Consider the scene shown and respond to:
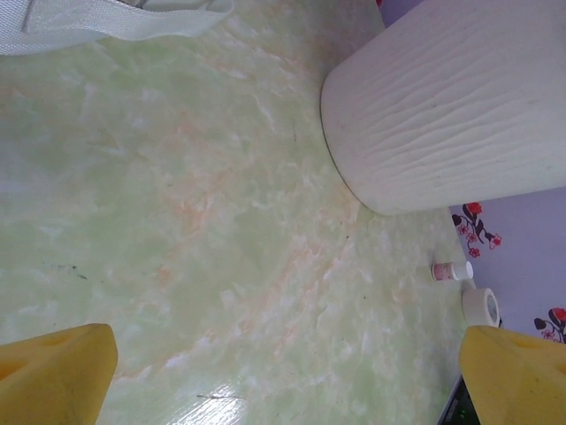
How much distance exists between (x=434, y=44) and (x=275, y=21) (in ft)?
0.602

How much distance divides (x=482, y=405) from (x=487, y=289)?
57.9 centimetres

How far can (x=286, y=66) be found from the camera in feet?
1.287

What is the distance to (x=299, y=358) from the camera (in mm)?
307

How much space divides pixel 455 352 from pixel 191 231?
46.7 cm

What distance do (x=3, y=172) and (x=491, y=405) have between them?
0.241 metres

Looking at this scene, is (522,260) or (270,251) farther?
(522,260)

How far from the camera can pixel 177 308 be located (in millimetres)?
241

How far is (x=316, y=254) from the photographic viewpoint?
0.355 m

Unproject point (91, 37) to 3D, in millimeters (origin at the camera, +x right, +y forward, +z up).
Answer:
(-124, 223, 113)

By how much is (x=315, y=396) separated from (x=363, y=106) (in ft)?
0.954

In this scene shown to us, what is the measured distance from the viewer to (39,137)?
0.206m

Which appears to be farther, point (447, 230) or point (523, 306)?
point (523, 306)

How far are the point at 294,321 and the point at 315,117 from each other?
0.767 feet

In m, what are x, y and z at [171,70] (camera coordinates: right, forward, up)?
(-0.092, 0.283, 0.116)

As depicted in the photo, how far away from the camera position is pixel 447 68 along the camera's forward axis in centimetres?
30.5

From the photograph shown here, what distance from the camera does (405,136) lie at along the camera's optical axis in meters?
0.349

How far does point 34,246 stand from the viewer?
19.2cm

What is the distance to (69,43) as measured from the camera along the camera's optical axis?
219 mm

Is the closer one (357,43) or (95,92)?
(95,92)

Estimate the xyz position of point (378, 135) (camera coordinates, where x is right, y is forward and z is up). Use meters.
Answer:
(0.101, 0.366, 0.081)

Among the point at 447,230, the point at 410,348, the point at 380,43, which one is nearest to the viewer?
the point at 380,43

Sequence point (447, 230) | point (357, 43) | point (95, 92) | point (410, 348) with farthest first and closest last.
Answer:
1. point (447, 230)
2. point (357, 43)
3. point (410, 348)
4. point (95, 92)
